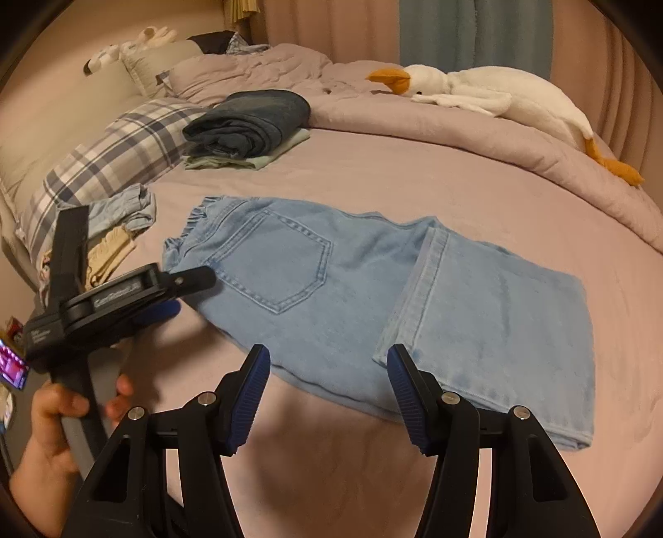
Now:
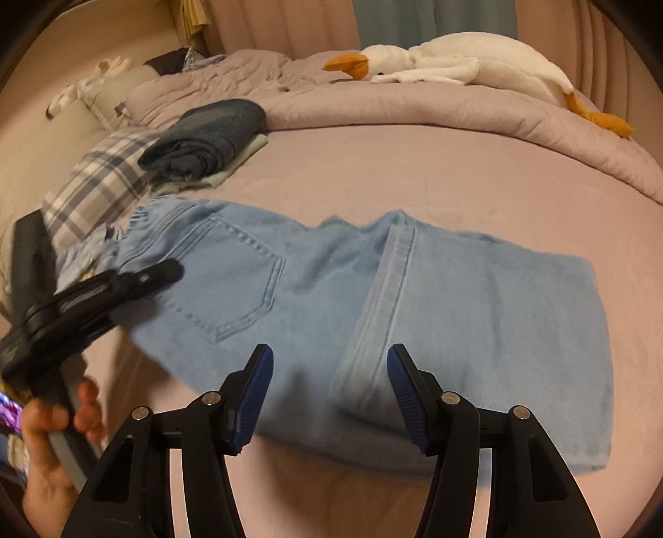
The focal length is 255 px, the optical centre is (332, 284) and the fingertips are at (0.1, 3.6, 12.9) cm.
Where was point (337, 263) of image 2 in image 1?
[379, 251]
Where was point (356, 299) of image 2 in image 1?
[396, 281]
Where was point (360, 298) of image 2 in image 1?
[399, 281]
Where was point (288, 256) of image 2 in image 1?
[336, 241]
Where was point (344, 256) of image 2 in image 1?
[386, 246]
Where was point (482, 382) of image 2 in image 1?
[493, 362]
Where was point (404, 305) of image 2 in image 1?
[436, 291]
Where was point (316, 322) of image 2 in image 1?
[363, 296]
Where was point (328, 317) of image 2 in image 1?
[373, 292]
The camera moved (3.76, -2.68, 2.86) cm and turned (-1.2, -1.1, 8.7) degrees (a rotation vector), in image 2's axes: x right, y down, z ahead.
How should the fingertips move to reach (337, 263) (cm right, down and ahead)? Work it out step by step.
Same point in image 1: (379, 251)
Lens distortion: small
Without the rotation = (379, 251) rotated by (1.2, 1.1, -8.7) degrees = (378, 238)
Shift in x = 378 - 337 = 41 px
Pixels from centre = 378 - 332 = 46 px
Depth = (focal length * move right - pixels from centre * move ahead) / shift = (255 * 3.76 - 46 * 2.86) / 41 = (958.8 - 131.56) / 41 = 827.24 / 41 = 20.2 cm
Right of the camera = (x - centre x) * depth / focal length = (337 - 332) * 20.2 / 255 = 0.4 cm
Down from the camera = (y - centre y) * depth / focal length = (263 - 284) * 20.2 / 255 = -1.7 cm
Offset = (right, down, depth) - fingertips = (0.4, -1.7, 20.2) - (0.1, 3.6, 12.9) = (0.3, -5.3, 7.3) cm
Would closing now pinch that exact spot? no
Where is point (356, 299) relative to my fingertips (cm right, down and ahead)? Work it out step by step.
Same point in image 1: (396, 281)
Lens distortion: small
Without the rotation = (396, 281) rotated by (1.2, 1.1, -8.7) degrees = (400, 266)
Shift in x = 400 - 356 = 44 px
Pixels from centre = 400 - 332 = 68 px
Depth = (focal length * move right - pixels from centre * move ahead) / shift = (255 * 3.76 - 68 * 2.86) / 44 = (958.8 - 194.48) / 44 = 764.32 / 44 = 17.4 cm
Right of the camera = (x - centre x) * depth / focal length = (356 - 332) * 17.4 / 255 = 1.6 cm
Down from the camera = (y - centre y) * depth / focal length = (299 - 284) * 17.4 / 255 = 1.0 cm
Offset = (right, down, depth) - fingertips = (1.6, 1.0, 17.4) - (0.1, 3.6, 12.9) = (1.5, -2.6, 4.5) cm
Would closing now pinch that exact spot? no
